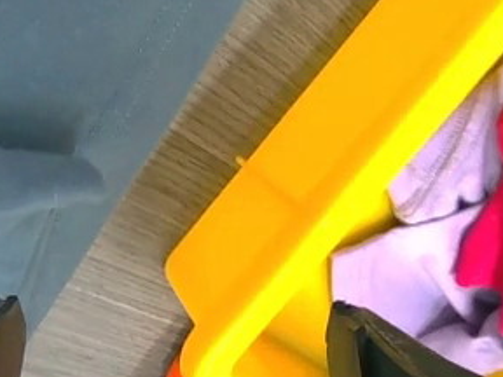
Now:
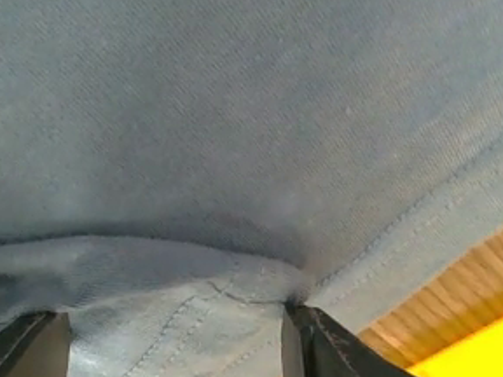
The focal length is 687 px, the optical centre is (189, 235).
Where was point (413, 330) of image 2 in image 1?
[228, 139]
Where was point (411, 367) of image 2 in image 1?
[241, 176]
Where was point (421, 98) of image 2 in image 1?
out of view
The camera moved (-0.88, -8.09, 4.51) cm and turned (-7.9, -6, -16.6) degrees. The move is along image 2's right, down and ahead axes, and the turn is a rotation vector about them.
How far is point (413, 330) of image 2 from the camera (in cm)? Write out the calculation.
Same point in image 1: (228, 139)
Lens distortion: small
Corrected for the turn = (228, 139) rotated by (7.9, 6, 16.6) degrees = (343, 66)
Parallax in y = 66 - 330 = -264 px
Pixels from centre = 66 - 235 = -169 px
Depth = (focal length × move down - pixels from centre × move ahead) / parallax = (687 × (-8.09) - (-169) × 4.51) / (-264) = (-5557.83 - (-762.19)) / (-264) = -4795.64 / (-264) = 18.2 cm
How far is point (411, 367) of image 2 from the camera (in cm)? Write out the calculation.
Same point in image 1: (241, 176)
Lens distortion: small
Corrected for the turn = (241, 176) rotated by (7.9, 6, 16.6) degrees = (344, 107)
Parallax in y = 107 - 367 = -260 px
Pixels from centre = 107 - 235 = -128 px
Depth = (focal length × move down - pixels from centre × move ahead) / parallax = (687 × (-8.09) - (-128) × 4.51) / (-260) = (-5557.83 - (-577.28)) / (-260) = -4980.55 / (-260) = 19.2 cm
